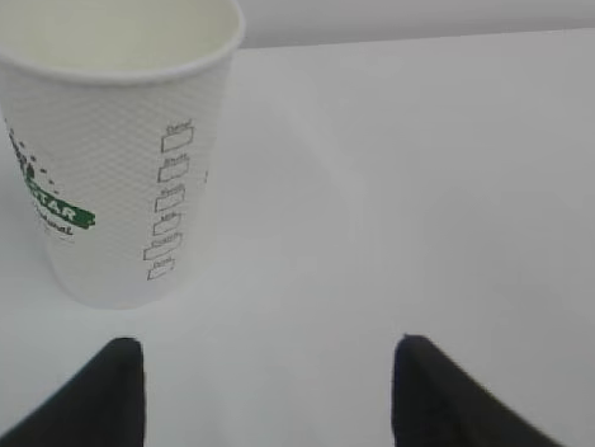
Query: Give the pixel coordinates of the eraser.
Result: This image doesn't seem to have an eraser in it.
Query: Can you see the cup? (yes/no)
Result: Yes.
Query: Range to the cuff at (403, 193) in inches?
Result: This photo doesn't show any cuff.
